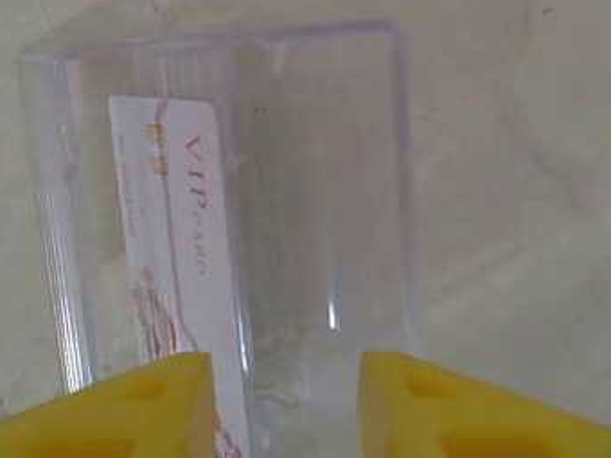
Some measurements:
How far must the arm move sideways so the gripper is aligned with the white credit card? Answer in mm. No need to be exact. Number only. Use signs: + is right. -31
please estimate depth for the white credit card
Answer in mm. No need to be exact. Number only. 180
